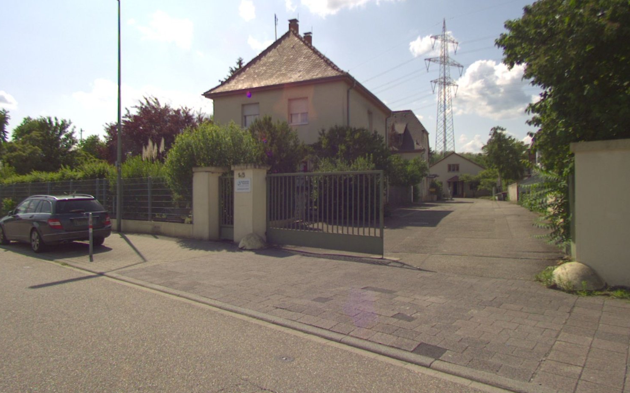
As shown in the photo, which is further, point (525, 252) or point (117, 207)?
point (117, 207)

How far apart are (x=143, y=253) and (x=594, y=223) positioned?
9.05m

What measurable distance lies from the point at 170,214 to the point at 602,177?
519 inches

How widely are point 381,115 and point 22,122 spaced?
4290 cm

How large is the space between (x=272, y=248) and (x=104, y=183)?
888 cm

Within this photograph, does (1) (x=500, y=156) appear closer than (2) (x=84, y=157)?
No

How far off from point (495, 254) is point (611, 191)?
4.13 m

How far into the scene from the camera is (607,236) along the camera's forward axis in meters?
6.70

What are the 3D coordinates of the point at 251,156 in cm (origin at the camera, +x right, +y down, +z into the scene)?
(-201, -121, 1323)

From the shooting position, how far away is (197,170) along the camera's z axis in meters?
12.4

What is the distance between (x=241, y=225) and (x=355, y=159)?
26.4 feet

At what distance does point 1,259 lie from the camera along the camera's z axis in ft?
30.2

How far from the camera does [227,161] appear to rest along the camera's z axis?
45.7 ft

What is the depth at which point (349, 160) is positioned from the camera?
19432 millimetres

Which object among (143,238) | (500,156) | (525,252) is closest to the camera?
(525,252)

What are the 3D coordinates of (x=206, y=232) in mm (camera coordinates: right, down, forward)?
(-3180, 1034, 12223)

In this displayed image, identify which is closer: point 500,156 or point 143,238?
point 143,238

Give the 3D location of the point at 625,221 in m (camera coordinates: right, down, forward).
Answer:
(4.46, 0.35, 6.58)

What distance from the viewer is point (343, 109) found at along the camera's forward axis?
72.9 ft

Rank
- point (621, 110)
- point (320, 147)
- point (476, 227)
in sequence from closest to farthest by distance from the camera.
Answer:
1. point (621, 110)
2. point (476, 227)
3. point (320, 147)

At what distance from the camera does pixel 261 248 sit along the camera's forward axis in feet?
35.2

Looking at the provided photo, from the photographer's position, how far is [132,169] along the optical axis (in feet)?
51.5

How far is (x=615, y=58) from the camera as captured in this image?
6641 mm
